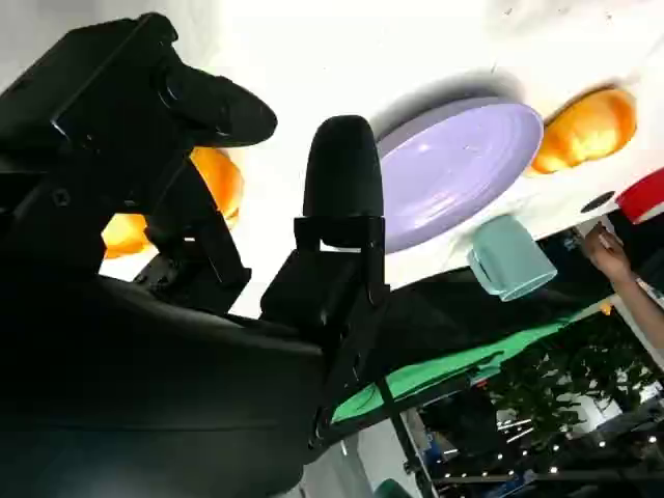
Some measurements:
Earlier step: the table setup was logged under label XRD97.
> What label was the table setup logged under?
The table setup was logged under label XRD97.
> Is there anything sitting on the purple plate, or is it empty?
The purple plate looks empty.
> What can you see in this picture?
A black gripper, a plate, a mug, orange-brown bread-like items, part of a red object, a person's arm and some green material.
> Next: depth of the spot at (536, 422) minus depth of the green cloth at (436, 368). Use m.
2.33 metres more distance.
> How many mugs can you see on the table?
One mug.
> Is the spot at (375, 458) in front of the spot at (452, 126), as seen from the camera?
No
